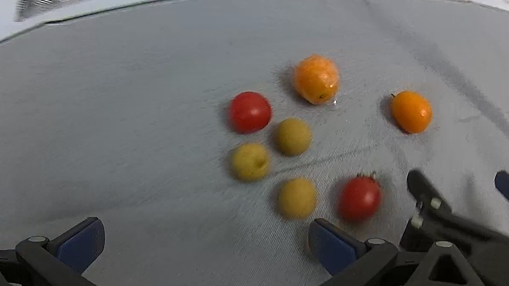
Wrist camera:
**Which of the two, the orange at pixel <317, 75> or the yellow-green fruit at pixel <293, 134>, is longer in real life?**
The orange

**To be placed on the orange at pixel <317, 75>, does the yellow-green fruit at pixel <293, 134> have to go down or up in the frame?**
Up

